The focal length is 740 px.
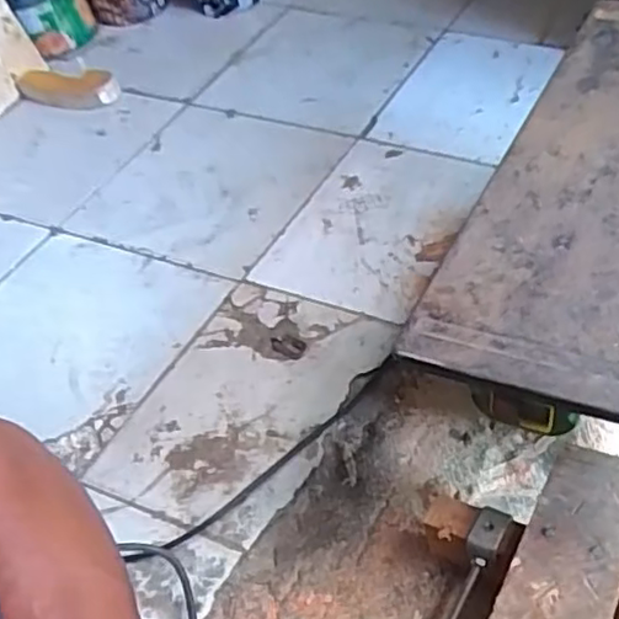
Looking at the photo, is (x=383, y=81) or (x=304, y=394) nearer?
(x=304, y=394)

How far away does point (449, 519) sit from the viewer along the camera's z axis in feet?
1.884

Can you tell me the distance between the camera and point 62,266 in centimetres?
101.9

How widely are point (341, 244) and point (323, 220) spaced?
0.047 metres

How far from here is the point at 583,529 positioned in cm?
51.0

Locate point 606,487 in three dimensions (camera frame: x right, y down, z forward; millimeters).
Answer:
(228, 137, 527)

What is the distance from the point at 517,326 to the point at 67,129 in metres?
0.902

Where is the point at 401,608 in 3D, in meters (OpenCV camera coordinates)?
(0.080, 0.261, 0.618)

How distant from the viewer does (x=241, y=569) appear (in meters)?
0.675

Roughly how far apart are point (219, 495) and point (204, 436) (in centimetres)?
7.6

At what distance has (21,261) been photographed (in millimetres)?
1039

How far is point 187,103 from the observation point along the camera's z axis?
119.3cm

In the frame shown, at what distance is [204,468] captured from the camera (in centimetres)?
75.9

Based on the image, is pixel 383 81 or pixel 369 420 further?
pixel 383 81

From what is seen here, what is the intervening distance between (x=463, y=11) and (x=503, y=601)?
3.278 ft

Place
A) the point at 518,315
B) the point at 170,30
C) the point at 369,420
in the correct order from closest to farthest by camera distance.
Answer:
the point at 518,315, the point at 369,420, the point at 170,30

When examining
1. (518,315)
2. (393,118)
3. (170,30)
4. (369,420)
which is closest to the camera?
(518,315)

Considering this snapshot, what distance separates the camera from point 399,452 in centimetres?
72.7

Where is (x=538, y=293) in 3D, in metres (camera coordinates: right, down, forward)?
(0.163, -0.011, 0.510)

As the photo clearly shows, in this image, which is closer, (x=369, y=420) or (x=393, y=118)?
(x=369, y=420)

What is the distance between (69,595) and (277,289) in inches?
22.54

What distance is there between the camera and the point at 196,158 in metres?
1.101

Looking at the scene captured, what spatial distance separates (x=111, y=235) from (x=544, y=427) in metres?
0.677
